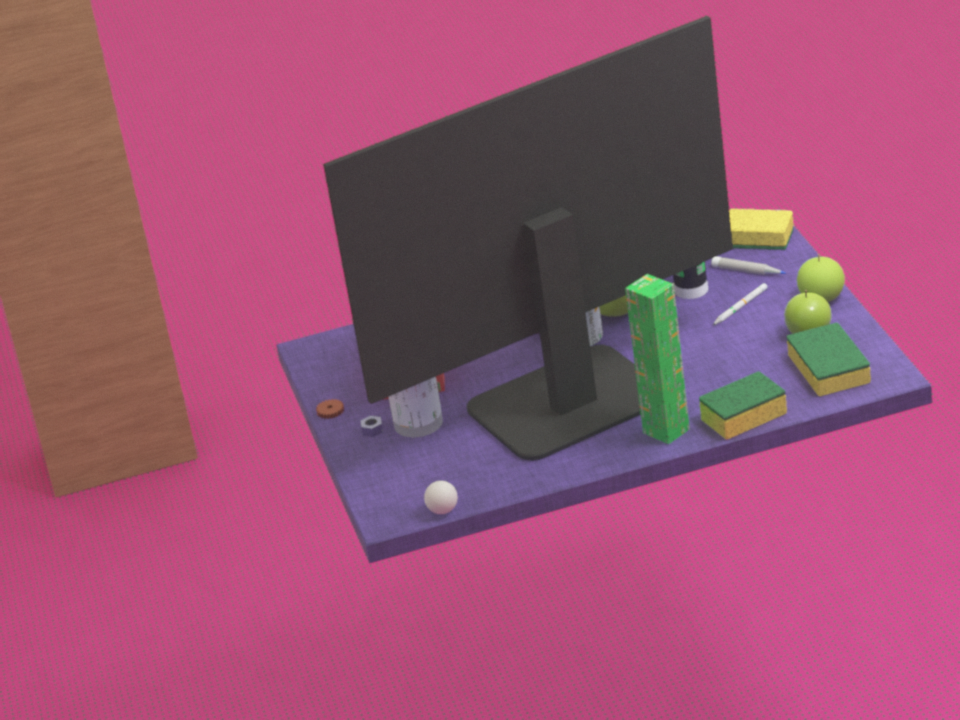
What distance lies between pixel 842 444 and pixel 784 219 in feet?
3.367

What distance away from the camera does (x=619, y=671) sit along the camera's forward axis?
13.359 feet

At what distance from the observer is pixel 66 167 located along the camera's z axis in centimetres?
438.0

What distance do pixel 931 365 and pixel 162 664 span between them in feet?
4.852

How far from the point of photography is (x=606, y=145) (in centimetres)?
315.8

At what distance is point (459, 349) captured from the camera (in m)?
3.174

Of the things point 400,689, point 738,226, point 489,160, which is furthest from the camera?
point 400,689

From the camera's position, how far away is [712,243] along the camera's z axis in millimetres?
3310

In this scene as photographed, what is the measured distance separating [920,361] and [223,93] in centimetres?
201.2

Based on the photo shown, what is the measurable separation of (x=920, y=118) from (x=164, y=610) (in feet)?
6.690

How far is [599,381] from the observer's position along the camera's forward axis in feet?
10.893

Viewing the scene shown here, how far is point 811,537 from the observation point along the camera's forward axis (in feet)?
14.090

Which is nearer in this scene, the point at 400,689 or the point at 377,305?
the point at 377,305

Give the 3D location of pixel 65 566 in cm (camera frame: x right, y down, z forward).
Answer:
(-71.9, 35.8, 451.2)

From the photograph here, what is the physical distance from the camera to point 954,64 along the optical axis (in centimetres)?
564.0

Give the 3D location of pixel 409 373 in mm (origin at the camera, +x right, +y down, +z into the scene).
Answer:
(-85, 16, 3150)

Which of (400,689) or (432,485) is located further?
(400,689)
